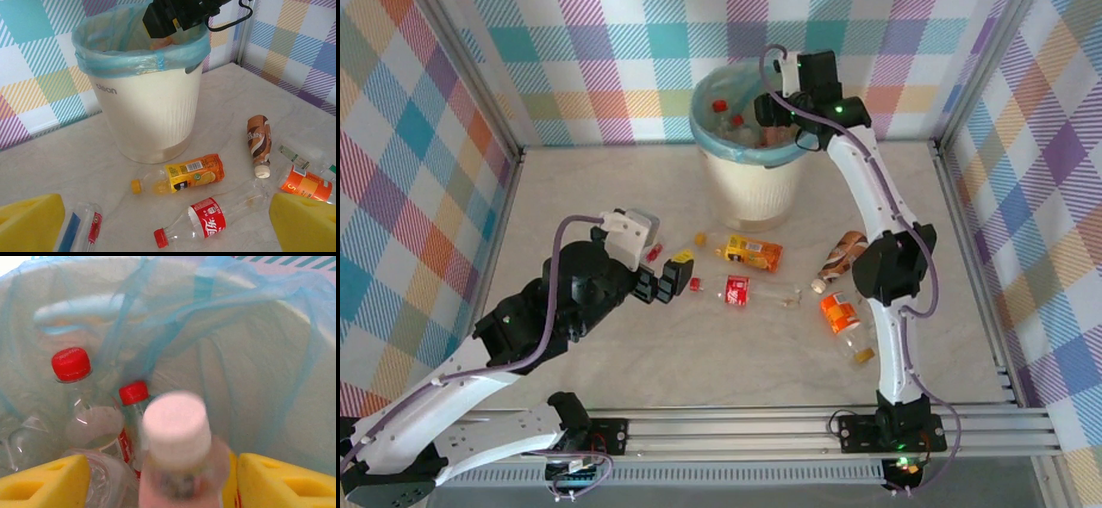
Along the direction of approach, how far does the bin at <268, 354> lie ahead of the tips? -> About 1.9 in.
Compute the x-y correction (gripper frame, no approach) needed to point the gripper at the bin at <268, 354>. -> 2.2 in right, then 1.2 in up.
